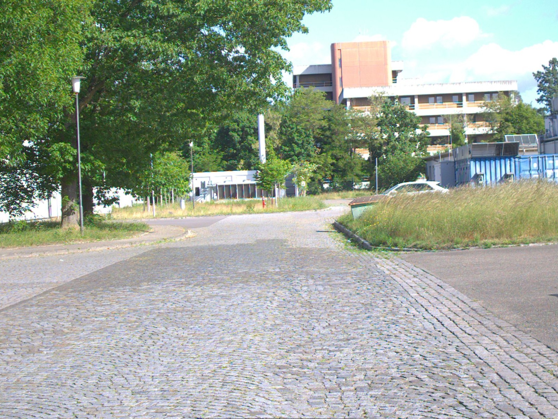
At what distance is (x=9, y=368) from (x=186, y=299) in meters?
6.05

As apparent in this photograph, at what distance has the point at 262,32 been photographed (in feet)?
143

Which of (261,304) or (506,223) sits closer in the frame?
(261,304)

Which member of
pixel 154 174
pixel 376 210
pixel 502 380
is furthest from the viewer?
pixel 154 174

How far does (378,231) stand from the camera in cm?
3434

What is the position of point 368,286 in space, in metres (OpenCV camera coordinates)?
(1.37, 1.17, 18.30)

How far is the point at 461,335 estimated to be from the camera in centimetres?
1222

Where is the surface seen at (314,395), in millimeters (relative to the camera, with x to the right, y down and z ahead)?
(267, 1407, 9132)

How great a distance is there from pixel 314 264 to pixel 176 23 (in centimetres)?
2450

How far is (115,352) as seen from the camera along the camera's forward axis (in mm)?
11560

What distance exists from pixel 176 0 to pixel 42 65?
59.0ft

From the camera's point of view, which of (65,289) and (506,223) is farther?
(506,223)

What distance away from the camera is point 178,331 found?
12962 millimetres

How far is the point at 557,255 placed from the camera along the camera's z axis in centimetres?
2314

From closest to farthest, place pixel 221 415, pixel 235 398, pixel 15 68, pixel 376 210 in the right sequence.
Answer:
pixel 221 415, pixel 235 398, pixel 15 68, pixel 376 210

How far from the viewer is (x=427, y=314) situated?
1434cm

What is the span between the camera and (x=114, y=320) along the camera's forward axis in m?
14.3

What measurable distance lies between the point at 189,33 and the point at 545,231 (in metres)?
18.7

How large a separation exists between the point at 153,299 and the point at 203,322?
9.98 feet

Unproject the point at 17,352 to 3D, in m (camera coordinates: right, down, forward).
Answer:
(-2.57, 1.39, 11.72)

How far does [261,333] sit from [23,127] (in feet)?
67.0

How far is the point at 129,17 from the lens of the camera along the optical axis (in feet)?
148

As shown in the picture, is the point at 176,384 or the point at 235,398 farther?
the point at 176,384
